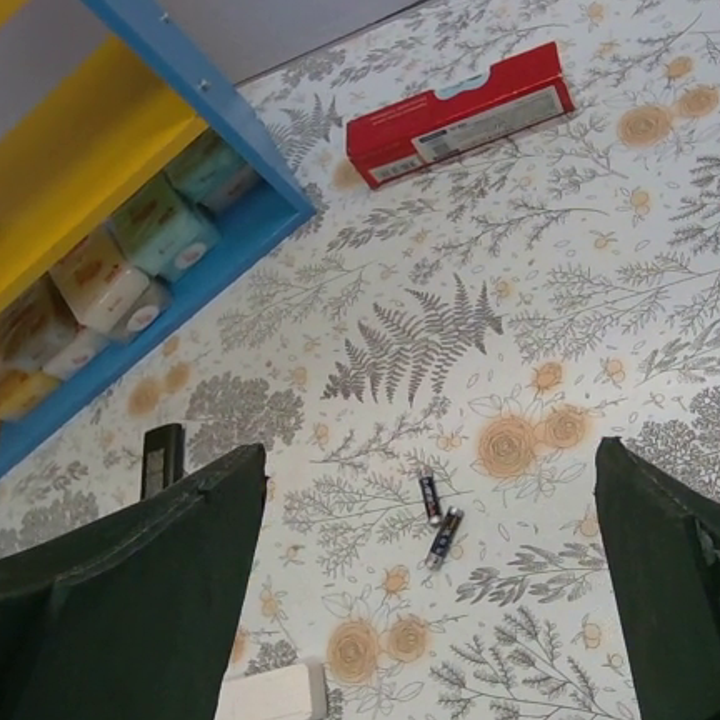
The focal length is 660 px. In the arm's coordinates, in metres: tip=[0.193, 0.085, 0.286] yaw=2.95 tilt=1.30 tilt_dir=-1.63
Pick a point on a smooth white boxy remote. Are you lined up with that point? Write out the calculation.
Smooth white boxy remote: pixel (289, 695)
Where the gripper would land, going straight down: (633, 581)
Gap right in the image ~ -0.221 m
Gap up in the image ~ -0.065 m
Image right, in the arm's axes = (cos(yaw), sin(yaw)) = (cos(2.95), sin(2.95)) = (-0.982, 0.190)
Image up, in the arm's axes = (-sin(yaw), cos(yaw)) = (-0.190, -0.982)
Move = gap right * image right + gap up * image up = -0.221 * (-0.982, 0.190) + (-0.065) * (-0.190, -0.982) = (0.229, 0.022) m
New position = tip + move = (0.193, 0.085) + (0.229, 0.022) = (0.422, 0.107) m
Length of the move = sqrt(0.229**2 + 0.022**2) = 0.230 m
Lined up (within 0.02 m)? 0.230 >= 0.02, so no
